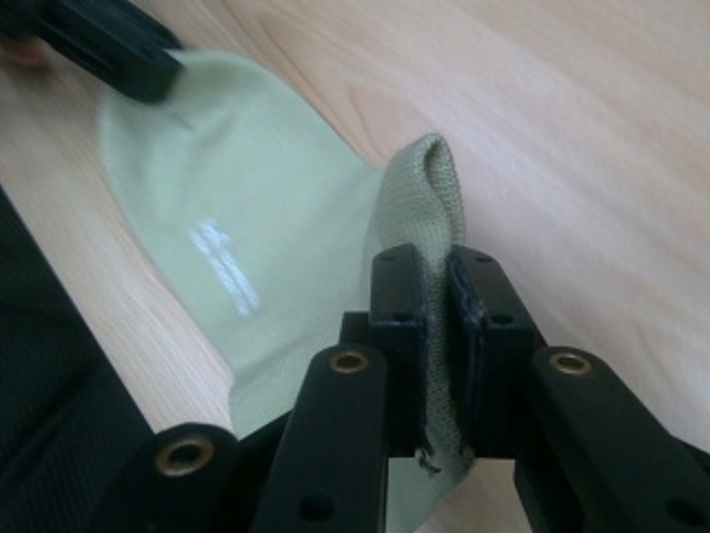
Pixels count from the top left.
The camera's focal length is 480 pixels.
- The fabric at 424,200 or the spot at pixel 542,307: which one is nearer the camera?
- The fabric at 424,200.
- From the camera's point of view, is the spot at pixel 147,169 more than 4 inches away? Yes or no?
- Yes.
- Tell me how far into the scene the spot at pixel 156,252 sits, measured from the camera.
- 6.8 inches.
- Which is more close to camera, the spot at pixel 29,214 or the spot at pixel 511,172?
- The spot at pixel 511,172.
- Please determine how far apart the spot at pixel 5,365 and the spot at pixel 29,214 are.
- 2.9 inches.
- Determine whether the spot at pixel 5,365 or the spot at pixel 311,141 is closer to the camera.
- The spot at pixel 311,141.
